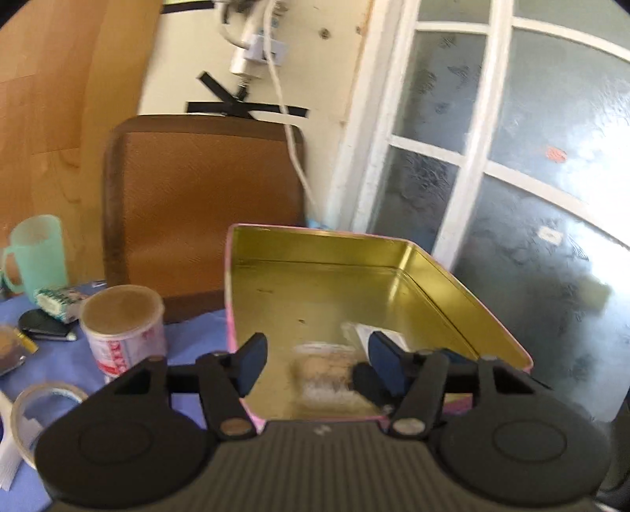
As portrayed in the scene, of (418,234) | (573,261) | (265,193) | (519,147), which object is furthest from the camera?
(418,234)

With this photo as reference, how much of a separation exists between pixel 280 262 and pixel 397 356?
358mm

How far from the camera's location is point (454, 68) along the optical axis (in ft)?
1.355

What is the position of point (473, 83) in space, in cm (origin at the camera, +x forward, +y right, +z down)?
(39.0, 26.8, -33.1)

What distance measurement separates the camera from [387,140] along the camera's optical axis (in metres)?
0.567

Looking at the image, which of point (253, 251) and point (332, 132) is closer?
point (253, 251)

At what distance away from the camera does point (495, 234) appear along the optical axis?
404 mm

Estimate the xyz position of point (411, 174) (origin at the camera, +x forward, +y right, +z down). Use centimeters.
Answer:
(54.6, 17.8, -19.1)

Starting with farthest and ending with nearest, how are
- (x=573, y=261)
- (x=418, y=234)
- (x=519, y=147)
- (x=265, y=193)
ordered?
(x=418, y=234) > (x=265, y=193) > (x=519, y=147) > (x=573, y=261)

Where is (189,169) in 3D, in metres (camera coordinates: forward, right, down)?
(0.395, -0.202, -0.154)

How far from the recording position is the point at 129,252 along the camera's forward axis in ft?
1.252

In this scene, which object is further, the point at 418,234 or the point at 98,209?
the point at 418,234

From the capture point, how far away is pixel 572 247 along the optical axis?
30.5 cm

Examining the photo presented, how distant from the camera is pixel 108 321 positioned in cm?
20.5

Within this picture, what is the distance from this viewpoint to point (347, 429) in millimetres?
59

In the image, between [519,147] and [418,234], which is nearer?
[519,147]

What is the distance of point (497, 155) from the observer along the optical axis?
376 mm

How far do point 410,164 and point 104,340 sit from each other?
0.571 metres

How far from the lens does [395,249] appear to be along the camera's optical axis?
1.622 feet

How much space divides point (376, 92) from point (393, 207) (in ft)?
0.840

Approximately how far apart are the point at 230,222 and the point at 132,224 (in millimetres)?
167

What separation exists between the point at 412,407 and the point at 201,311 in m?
0.307

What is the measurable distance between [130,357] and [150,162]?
0.938 ft
